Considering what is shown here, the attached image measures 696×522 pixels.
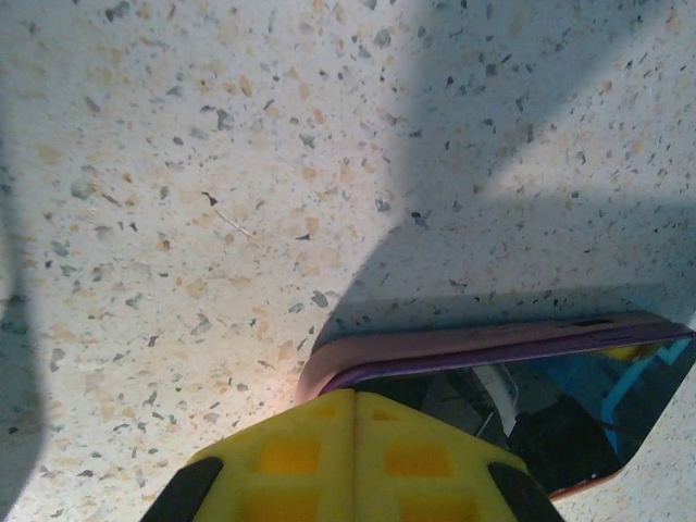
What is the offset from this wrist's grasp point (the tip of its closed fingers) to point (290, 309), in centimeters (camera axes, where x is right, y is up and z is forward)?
(-1.4, 2.3, 0.5)

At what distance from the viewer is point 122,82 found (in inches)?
2.79

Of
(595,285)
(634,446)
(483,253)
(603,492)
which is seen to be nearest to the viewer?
(483,253)

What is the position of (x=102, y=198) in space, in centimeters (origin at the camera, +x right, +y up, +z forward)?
(-4.4, 1.1, 7.6)

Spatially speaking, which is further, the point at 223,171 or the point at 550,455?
the point at 550,455

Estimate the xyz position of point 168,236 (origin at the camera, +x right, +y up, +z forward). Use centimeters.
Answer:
(-3.5, 0.5, 8.2)

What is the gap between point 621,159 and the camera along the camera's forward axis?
0.127 metres

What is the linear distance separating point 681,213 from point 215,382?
0.535ft

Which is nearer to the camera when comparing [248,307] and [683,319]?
[248,307]

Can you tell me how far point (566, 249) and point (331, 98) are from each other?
88mm

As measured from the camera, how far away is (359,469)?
6.1cm

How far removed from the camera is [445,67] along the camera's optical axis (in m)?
0.094

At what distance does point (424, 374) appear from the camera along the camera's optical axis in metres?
0.102

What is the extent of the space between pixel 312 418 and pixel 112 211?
0.172ft

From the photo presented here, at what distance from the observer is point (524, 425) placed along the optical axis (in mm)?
131

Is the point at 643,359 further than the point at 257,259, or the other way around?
the point at 643,359

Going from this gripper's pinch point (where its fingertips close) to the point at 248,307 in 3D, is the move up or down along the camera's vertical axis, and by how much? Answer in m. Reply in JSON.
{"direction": "up", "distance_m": 0.024}

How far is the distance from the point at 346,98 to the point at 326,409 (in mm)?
62

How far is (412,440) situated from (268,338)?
43mm

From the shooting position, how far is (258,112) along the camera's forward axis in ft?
0.267

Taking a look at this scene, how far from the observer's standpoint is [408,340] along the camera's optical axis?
10.7cm

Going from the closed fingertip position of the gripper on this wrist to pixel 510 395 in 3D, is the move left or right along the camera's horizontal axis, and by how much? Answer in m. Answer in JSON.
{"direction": "right", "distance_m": 0.046}

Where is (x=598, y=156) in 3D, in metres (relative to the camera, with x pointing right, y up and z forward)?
(0.073, 0.030, 0.122)

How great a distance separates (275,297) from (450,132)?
5.6 centimetres

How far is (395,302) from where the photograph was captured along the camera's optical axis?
0.361 ft

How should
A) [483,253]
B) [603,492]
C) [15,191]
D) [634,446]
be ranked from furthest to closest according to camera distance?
[603,492]
[634,446]
[483,253]
[15,191]

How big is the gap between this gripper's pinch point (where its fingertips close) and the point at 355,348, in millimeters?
15
